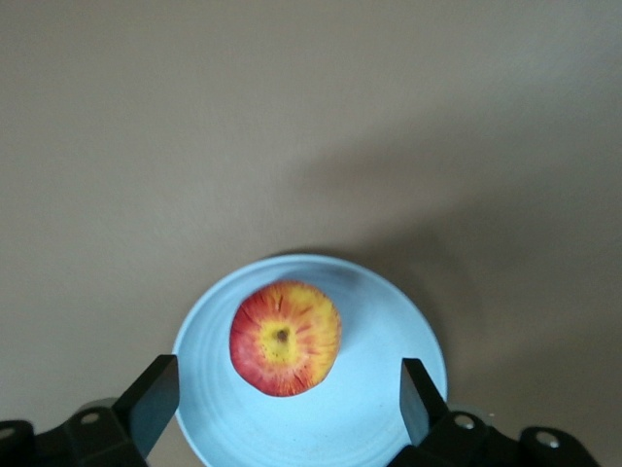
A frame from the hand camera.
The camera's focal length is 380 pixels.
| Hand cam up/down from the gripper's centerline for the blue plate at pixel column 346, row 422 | down |
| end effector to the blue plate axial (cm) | 11.7 |
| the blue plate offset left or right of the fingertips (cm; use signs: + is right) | 3.5 |
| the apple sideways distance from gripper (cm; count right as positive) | -0.7 |
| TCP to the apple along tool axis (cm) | 6.3 |
